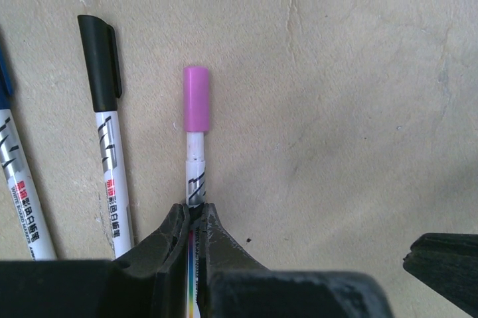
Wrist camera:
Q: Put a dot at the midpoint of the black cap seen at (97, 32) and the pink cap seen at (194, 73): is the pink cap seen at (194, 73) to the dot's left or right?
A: Right.
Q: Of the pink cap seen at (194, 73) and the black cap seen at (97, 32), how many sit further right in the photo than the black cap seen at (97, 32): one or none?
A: One.
